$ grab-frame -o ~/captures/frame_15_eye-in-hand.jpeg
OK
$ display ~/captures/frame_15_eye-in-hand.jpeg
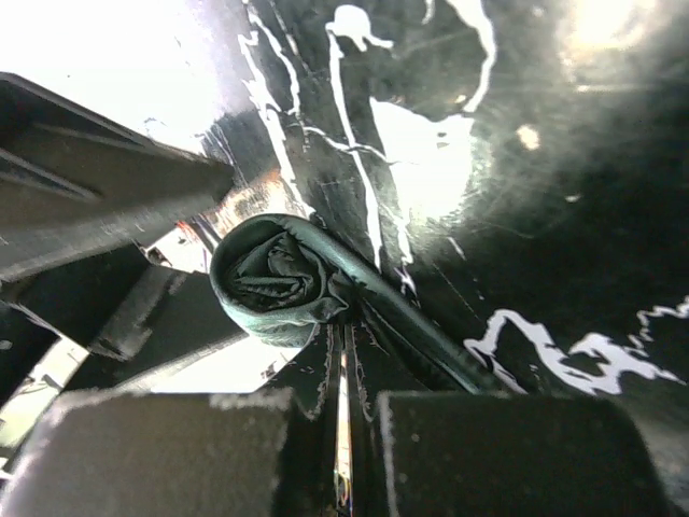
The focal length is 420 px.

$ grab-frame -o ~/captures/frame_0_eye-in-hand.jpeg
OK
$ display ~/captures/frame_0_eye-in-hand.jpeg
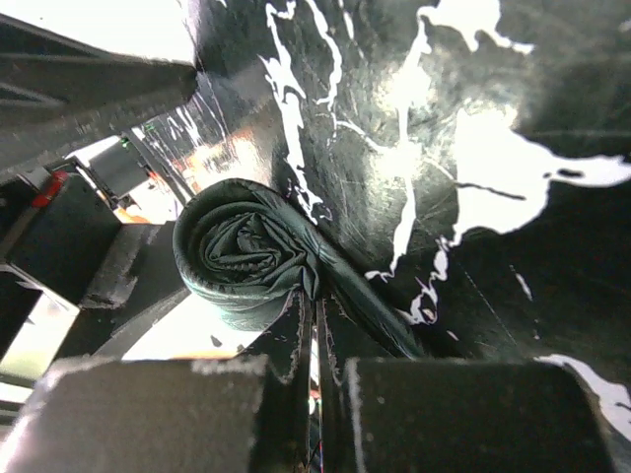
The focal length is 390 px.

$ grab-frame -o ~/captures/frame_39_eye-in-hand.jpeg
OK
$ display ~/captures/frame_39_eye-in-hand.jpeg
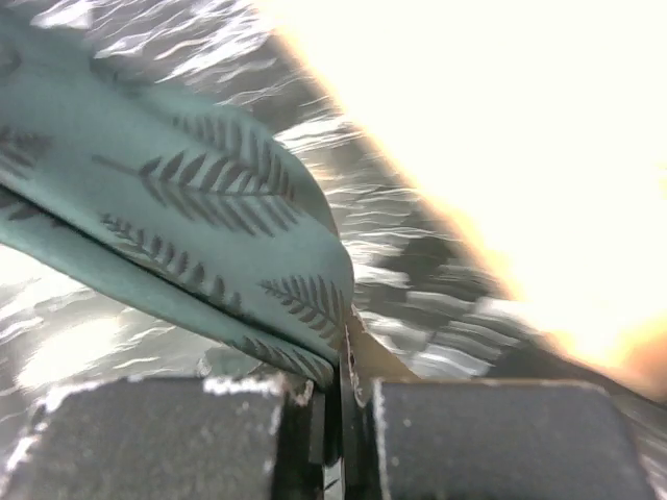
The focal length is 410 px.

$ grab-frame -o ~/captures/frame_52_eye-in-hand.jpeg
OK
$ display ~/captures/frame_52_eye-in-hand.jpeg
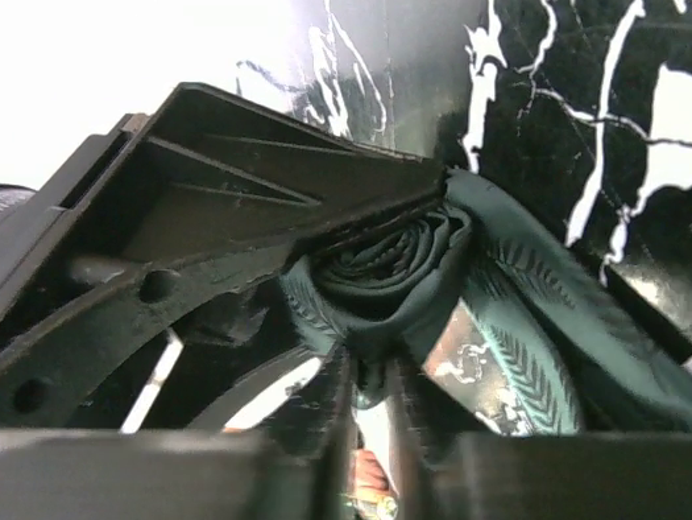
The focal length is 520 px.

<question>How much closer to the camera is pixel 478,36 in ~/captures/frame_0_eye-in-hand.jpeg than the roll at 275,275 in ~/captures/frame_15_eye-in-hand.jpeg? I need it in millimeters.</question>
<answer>101 millimeters.</answer>
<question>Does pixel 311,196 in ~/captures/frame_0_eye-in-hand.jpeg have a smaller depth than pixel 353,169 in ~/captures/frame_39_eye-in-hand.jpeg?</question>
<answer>Yes.</answer>
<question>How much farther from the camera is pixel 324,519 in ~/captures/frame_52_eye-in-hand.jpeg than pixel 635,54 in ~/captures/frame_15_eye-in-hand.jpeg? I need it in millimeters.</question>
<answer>29 millimeters.</answer>
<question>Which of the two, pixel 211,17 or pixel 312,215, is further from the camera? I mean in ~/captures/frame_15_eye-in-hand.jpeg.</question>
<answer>Pixel 312,215.</answer>
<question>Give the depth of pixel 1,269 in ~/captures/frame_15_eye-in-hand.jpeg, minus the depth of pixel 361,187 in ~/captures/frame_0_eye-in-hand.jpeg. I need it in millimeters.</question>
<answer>30 millimeters.</answer>
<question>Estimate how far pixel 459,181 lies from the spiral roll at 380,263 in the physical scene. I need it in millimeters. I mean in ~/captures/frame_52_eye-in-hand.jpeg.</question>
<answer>About 31 millimeters.</answer>
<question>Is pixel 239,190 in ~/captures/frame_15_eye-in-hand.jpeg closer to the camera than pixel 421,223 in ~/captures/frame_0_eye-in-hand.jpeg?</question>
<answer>No.</answer>
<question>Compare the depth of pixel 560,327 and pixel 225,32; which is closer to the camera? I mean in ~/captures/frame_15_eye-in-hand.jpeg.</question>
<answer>Pixel 560,327.</answer>
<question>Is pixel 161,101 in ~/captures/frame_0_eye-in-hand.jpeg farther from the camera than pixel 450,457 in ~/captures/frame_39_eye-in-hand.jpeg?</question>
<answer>Yes.</answer>
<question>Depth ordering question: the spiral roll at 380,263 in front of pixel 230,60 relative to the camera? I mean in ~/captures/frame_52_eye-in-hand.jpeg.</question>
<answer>Yes.</answer>
